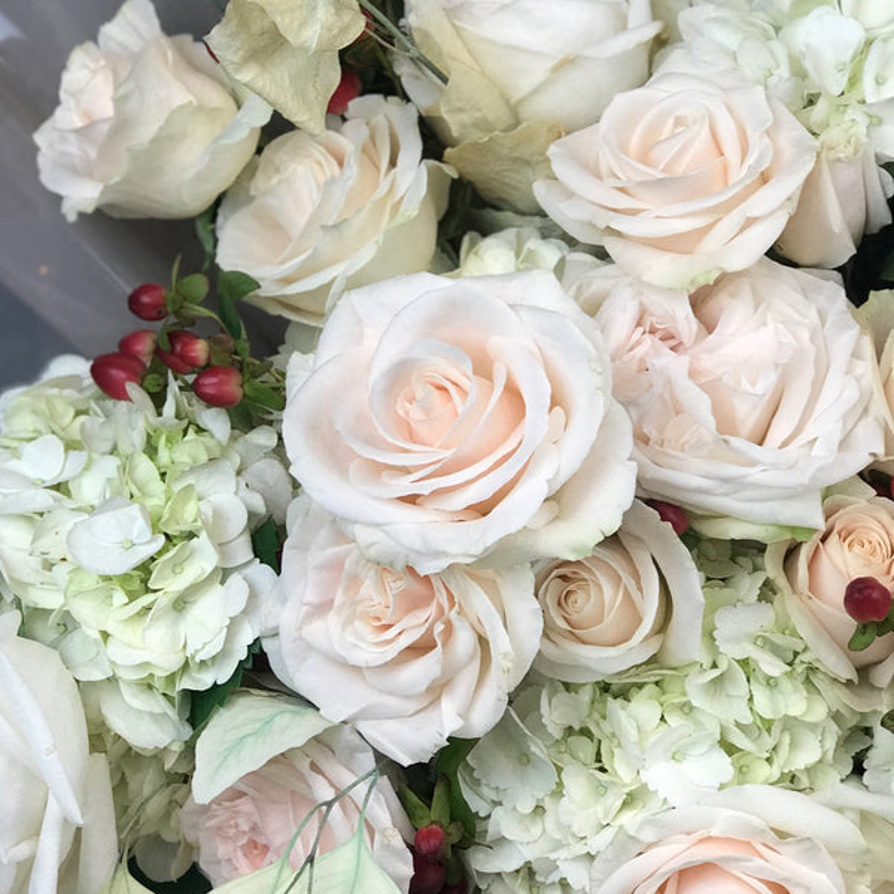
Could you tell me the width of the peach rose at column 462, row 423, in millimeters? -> 95
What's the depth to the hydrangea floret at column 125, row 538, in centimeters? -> 70.8
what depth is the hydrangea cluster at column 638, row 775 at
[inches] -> 27.8
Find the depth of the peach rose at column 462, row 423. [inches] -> 25.3
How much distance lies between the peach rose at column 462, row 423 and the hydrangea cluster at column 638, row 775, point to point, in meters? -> 0.137
